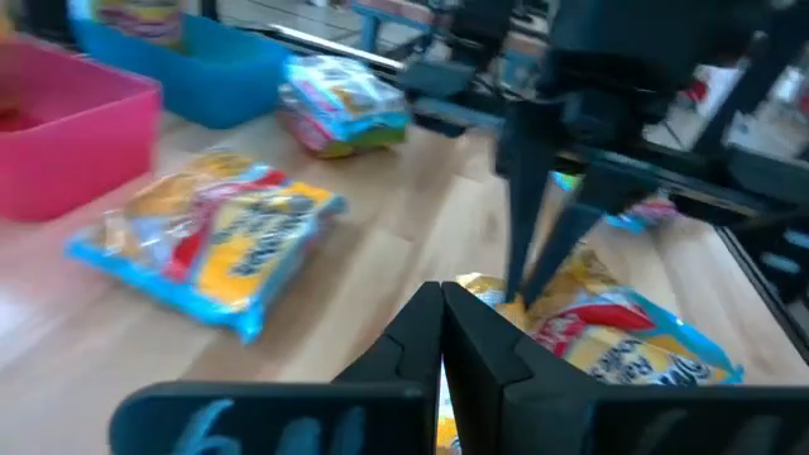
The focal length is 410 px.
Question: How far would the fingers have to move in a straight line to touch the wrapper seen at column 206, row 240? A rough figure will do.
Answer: 7 inches

